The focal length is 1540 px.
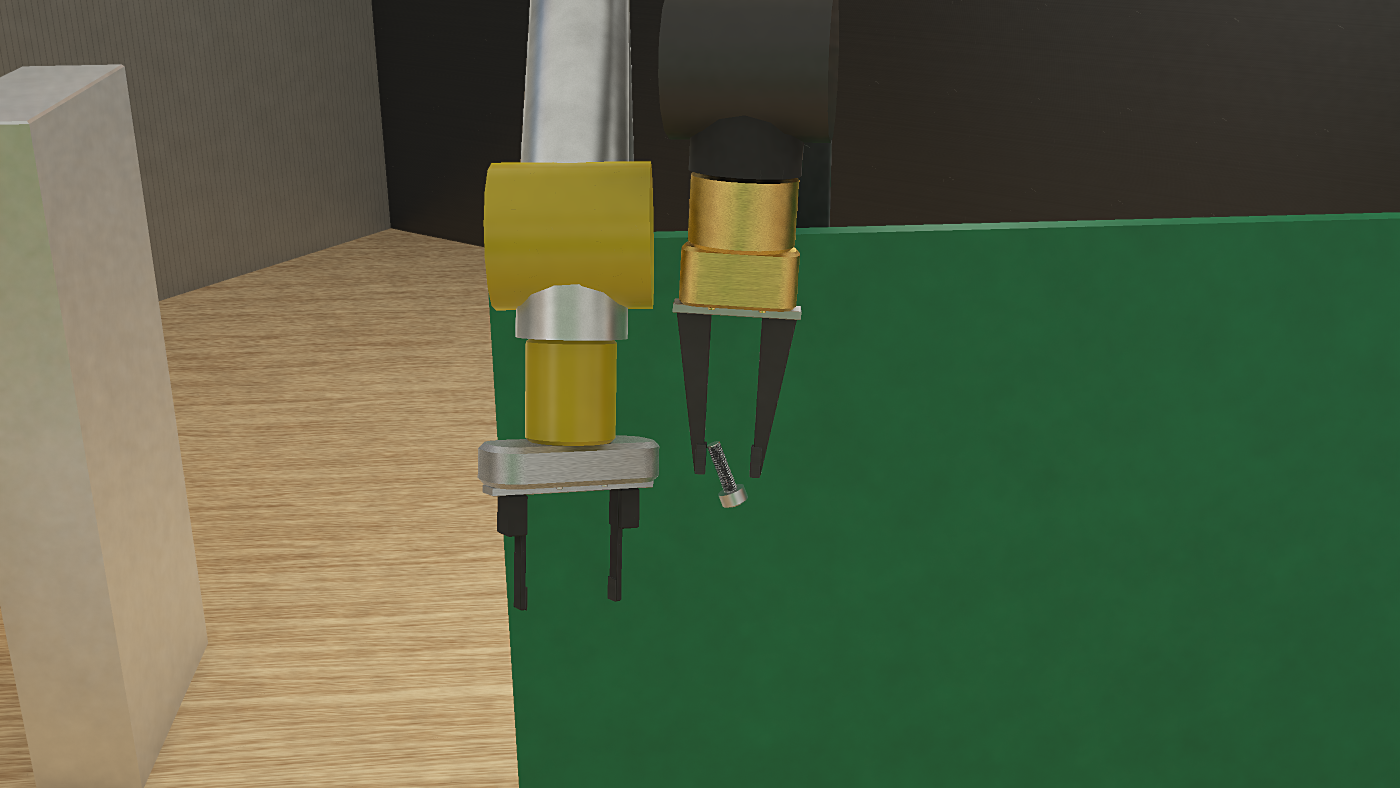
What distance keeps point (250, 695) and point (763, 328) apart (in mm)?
2328

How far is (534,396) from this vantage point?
1046 millimetres

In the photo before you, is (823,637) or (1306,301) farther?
(823,637)

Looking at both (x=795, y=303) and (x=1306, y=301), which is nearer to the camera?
(x=795, y=303)

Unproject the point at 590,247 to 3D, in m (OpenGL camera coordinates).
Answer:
(-0.072, 0.096, -1.011)

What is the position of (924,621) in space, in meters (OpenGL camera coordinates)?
(0.214, -0.217, -1.465)

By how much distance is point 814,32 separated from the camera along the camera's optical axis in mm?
947

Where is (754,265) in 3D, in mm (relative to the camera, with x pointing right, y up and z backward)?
(36, 85, -1015)

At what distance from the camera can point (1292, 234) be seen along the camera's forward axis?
134.7 centimetres

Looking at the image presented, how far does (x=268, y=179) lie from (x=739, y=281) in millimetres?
5043

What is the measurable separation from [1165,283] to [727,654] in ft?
1.732

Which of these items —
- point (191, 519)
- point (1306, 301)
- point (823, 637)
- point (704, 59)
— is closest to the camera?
point (704, 59)

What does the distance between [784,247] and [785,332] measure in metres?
0.063

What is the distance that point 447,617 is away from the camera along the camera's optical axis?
335.1 centimetres

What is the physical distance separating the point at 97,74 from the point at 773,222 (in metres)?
2.085

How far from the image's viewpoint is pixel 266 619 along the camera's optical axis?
3.349 m

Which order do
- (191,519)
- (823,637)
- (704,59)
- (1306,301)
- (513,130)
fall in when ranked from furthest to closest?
(513,130) → (191,519) → (823,637) → (1306,301) → (704,59)

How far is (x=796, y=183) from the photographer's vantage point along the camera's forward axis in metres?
1.006

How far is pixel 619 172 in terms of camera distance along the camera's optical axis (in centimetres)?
102.8

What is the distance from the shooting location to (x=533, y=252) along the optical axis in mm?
1011

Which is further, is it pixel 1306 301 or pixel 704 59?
pixel 1306 301

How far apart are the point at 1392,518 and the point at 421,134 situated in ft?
16.531

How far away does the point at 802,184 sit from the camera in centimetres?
139.6
